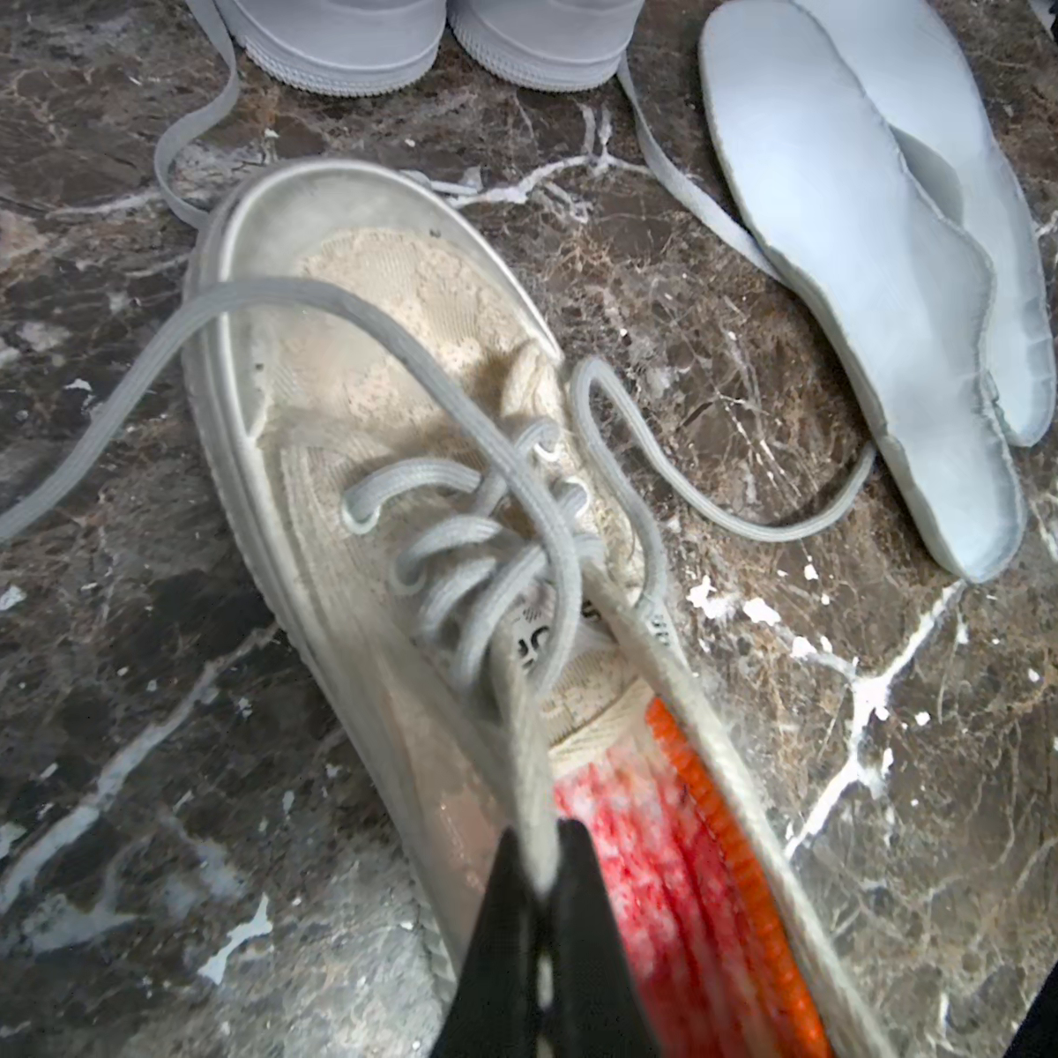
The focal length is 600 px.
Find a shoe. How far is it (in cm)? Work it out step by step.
Pixel: (549, 46)
Opposite edges: (462, 45), (627, 45)
Size in pixels = 627 - 462 = 165 px
Actual size ~ 6.2 cm
Depth = focal length * actual size / size in pixels = 600 * 6.2 / 165 = 22.5 cm
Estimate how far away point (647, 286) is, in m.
0.232
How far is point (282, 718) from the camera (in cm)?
15.6
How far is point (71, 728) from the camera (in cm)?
14.1
